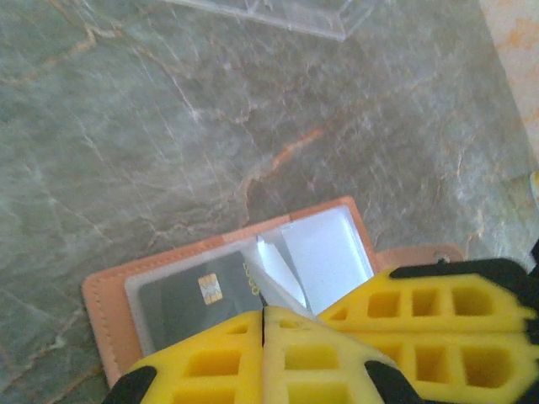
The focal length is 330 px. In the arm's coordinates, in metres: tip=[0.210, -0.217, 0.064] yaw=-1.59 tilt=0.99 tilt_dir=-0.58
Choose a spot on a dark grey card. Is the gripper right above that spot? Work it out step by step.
Dark grey card: at (189, 303)
Where the gripper would land: (187, 323)
Gap right in the picture: about 0.000 m
Gap up in the picture: about 0.008 m
Picture right, in the arm's axes = (cos(yaw), sin(yaw)) = (cos(-1.59), sin(-1.59)) = (-0.019, -1.000)
Picture up, in the arm's axes = (-sin(yaw), cos(yaw)) = (1.000, -0.019)
Move = gap right * picture right + gap up * picture up = 0.000 * (-0.019, -1.000) + 0.008 * (1.000, -0.019) = (0.008, 0.000) m
Target = tip + move = (0.210, -0.217) + (0.008, 0.000) = (0.218, -0.217) m
Length of the move = sqrt(0.008^2 + 0.000^2) = 0.008 m
Lined up (within 0.02 m)? 0.008 < 0.02, so yes
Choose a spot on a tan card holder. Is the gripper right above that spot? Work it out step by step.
Tan card holder: at (105, 295)
Where the gripper would land: (187, 323)
Gap right in the picture: about -0.032 m
Gap up in the picture: about 0.009 m
Picture right, in the arm's axes = (cos(yaw), sin(yaw)) = (cos(-1.59), sin(-1.59)) = (-0.019, -1.000)
Picture up, in the arm's axes = (-sin(yaw), cos(yaw)) = (1.000, -0.019)
Move = gap right * picture right + gap up * picture up = -0.032 * (-0.019, -1.000) + 0.009 * (1.000, -0.019) = (0.010, 0.032) m
Target = tip + move = (0.210, -0.217) + (0.010, 0.032) = (0.220, -0.185) m
Length of the move = sqrt(0.010^2 + 0.032^2) = 0.034 m
Lined up (within 0.02 m)? 0.034 >= 0.02, so no
